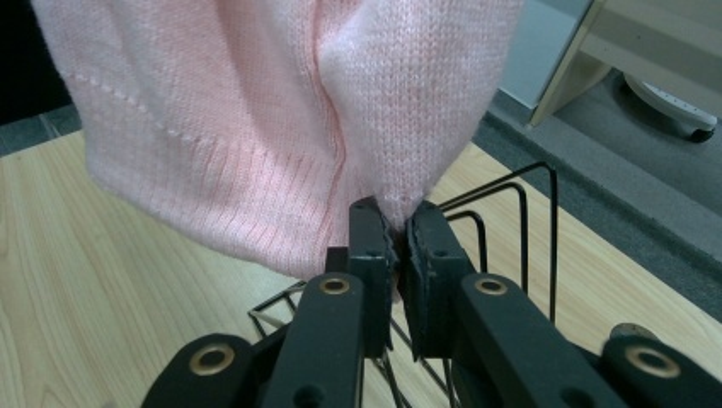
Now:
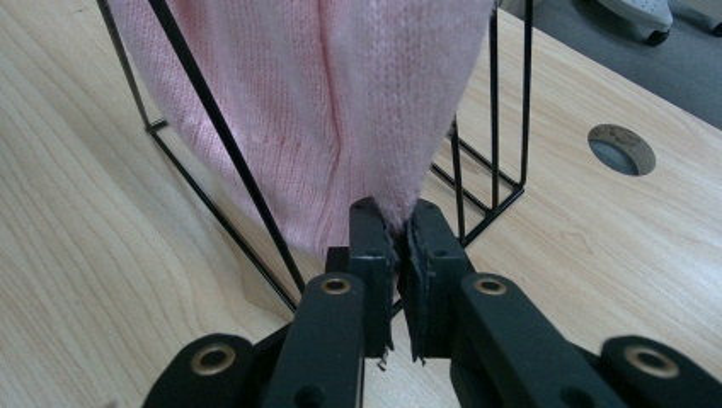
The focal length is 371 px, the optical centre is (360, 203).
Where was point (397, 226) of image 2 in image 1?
moved
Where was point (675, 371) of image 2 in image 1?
on the gripper
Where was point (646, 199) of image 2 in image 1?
out of view
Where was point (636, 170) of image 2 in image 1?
hidden
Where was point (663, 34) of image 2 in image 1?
[707, 133]
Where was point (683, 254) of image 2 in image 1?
out of view
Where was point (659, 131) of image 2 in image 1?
[677, 332]
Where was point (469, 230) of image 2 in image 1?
out of view
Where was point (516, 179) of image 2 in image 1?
hidden
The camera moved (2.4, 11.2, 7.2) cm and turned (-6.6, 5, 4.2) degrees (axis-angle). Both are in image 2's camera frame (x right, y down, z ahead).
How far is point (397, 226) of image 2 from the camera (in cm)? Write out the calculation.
Same point in image 1: it moved, so can't triangulate
Depth ≈ 10.5 cm
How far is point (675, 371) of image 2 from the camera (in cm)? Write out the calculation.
Same point in image 1: it moves with the camera, so can't triangulate
Depth ≈ 5.3 cm
